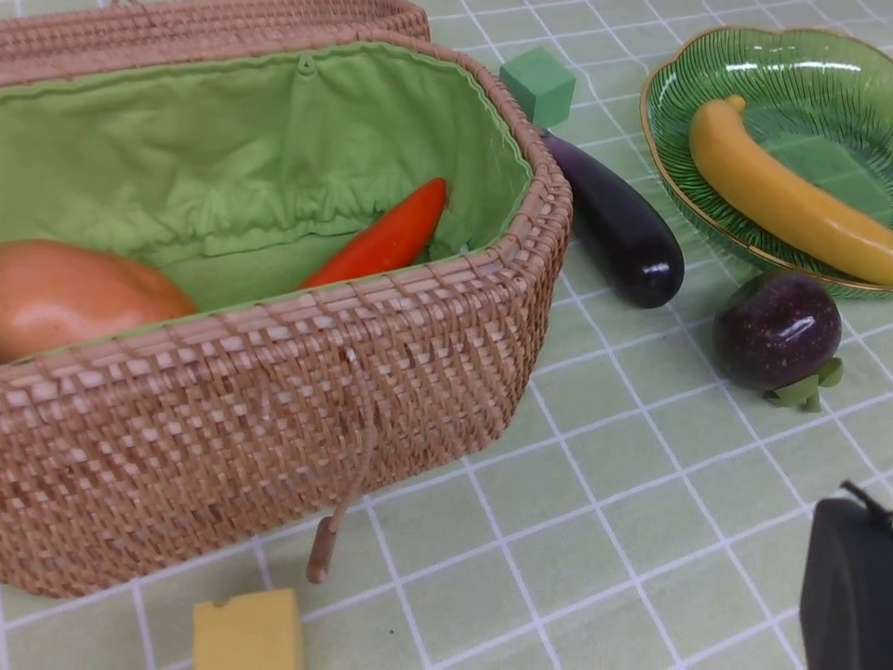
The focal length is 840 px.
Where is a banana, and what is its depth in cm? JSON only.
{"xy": [791, 207], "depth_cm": 49.1}
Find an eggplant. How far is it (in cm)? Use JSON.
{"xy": [621, 229], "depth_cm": 46.4}
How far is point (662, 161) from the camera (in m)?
0.550
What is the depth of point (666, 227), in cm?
46.8
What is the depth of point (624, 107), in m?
0.600
